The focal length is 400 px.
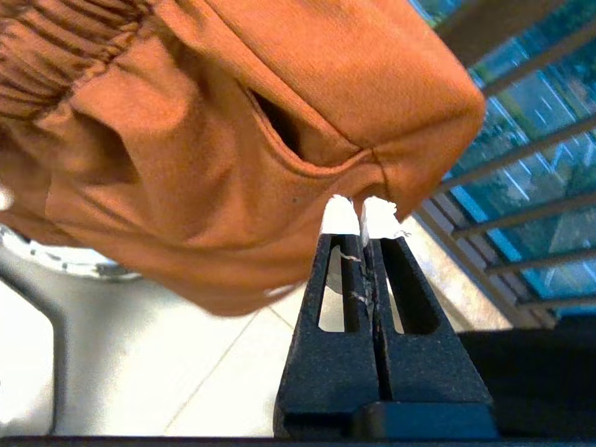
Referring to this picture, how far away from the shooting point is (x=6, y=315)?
55.8 cm

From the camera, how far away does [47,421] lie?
19.51 inches

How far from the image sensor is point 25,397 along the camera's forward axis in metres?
0.50

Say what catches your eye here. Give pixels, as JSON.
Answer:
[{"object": "garment", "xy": [297, 93]}]

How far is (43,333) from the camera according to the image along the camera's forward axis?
53.5cm
